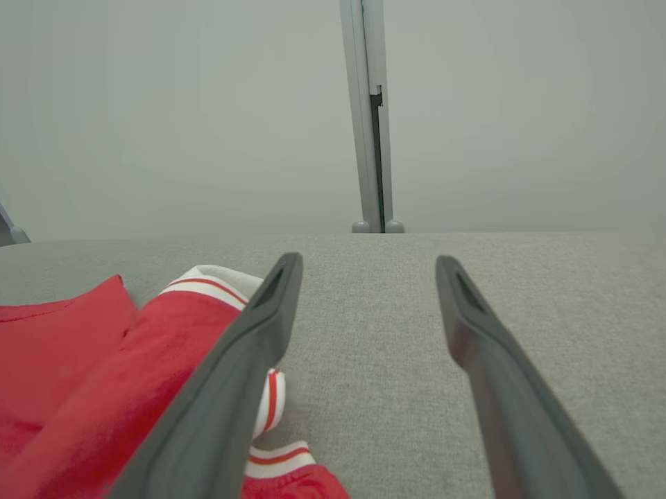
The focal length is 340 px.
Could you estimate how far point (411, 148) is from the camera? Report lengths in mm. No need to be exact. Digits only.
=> 605
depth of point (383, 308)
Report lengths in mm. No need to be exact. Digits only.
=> 273
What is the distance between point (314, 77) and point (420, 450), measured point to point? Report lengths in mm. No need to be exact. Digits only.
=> 582
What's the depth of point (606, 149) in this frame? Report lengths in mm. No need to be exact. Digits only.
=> 513
